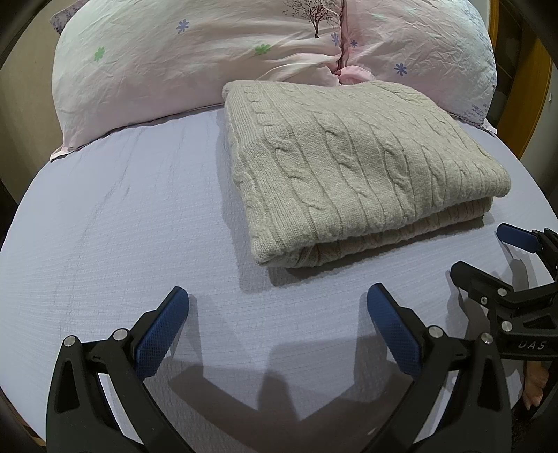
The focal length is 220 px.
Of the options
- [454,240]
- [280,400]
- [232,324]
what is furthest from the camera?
[454,240]

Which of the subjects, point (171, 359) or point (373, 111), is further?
point (373, 111)

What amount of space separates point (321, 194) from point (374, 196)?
29 millimetres

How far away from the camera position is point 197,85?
241 mm

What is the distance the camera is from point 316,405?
7.4cm

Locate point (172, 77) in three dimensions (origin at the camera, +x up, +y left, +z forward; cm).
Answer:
(21.1, 14.4, 22.1)

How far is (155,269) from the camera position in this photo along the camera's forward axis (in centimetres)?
11.9

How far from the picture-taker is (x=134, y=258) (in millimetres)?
124

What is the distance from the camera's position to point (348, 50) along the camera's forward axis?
0.206 m

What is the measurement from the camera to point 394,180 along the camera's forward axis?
0.098 metres

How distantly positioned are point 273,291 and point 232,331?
3.1 cm

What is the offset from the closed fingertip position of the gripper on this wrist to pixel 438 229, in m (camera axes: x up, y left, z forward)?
(0.033, -0.132, 0.005)

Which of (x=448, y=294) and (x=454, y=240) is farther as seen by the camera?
(x=454, y=240)

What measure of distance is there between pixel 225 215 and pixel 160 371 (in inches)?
4.29

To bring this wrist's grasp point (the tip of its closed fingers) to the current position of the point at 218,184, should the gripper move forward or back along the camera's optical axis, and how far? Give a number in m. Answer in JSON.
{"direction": "forward", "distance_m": 0.034}

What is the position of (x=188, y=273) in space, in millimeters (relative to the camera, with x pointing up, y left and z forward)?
(-28, 52, 119)

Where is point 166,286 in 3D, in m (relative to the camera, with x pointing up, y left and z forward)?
(-0.036, 0.065, 0.112)

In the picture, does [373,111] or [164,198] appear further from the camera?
[164,198]

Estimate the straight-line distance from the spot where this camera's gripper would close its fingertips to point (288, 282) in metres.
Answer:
0.017

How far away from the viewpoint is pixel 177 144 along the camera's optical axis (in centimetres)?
21.0

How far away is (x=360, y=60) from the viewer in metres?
0.197

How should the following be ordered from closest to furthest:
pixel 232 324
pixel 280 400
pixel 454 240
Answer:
pixel 280 400 < pixel 232 324 < pixel 454 240

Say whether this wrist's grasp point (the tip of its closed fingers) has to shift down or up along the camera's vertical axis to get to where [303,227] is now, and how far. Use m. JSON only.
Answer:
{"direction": "up", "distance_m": 0.034}

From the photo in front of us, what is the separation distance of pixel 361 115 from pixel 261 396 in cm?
15.8

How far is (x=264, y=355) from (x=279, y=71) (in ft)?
0.839

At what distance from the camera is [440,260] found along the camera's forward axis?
0.388ft

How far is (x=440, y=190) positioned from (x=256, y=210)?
108 millimetres
